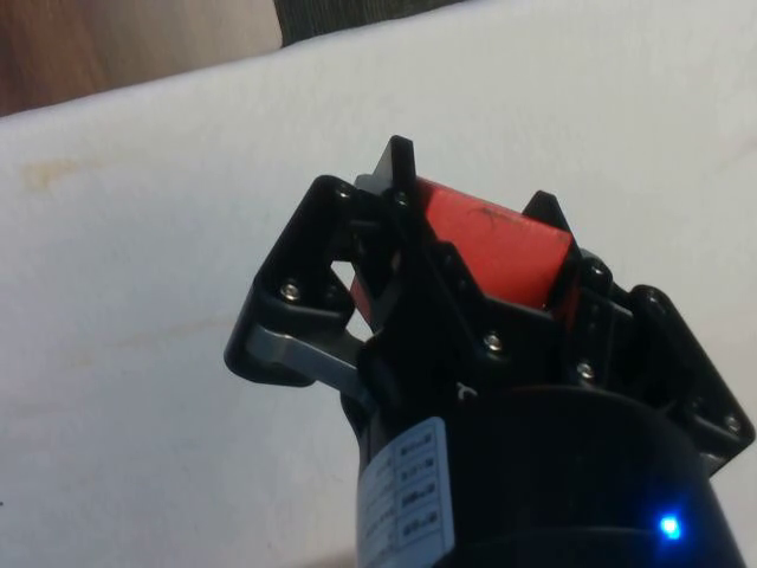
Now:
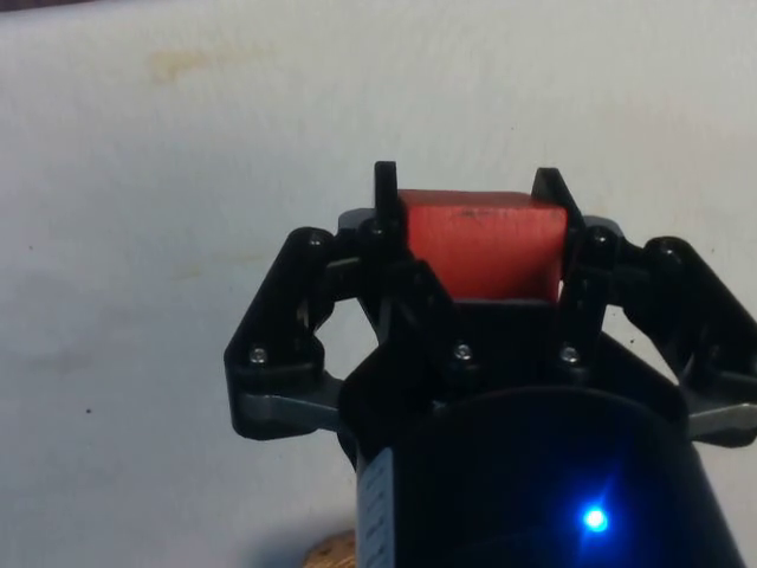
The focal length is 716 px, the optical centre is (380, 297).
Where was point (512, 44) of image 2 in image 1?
[363, 125]
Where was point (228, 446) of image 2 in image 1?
[140, 526]
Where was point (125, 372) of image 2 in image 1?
[29, 463]
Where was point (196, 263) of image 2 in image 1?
[88, 352]
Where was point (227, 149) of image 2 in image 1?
[106, 244]
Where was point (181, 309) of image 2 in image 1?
[77, 397]
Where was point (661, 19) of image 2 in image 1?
[497, 90]
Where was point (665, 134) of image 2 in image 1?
[519, 190]
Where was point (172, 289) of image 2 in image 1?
[66, 379]
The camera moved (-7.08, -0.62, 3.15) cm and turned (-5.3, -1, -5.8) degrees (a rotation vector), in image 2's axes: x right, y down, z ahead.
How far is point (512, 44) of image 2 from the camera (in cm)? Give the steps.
Match in image 1: (363, 125)
Lens distortion: small
Corrected for the turn = (363, 125) rotated by (5.3, 1, 5.8) degrees = (397, 53)
Disparity in x = 397 - 512 = -115 px
Pixels from centre = 397 - 380 = 17 px
Depth = (focal length * move right - pixels from centre * move ahead) / disparity = (716 * (-7.08) - 17 * 3.15) / (-115) = (-5069.28 - 53.55) / (-115) = -5122.83 / (-115) = 44.5 cm
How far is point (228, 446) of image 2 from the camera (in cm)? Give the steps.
Match in image 1: (140, 526)
Lens distortion: small
Corrected for the turn = (140, 526) rotated by (5.3, 1, 5.8) degrees = (141, 430)
Disparity in x = 141 - 228 = -87 px
Pixels from centre = 141 - 380 = -239 px
Depth = (focal length * move right - pixels from centre * move ahead) / disparity = (716 * (-7.08) - (-239) * 3.15) / (-87) = (-5069.28 - (-752.85)) / (-87) = -4316.43 / (-87) = 49.6 cm
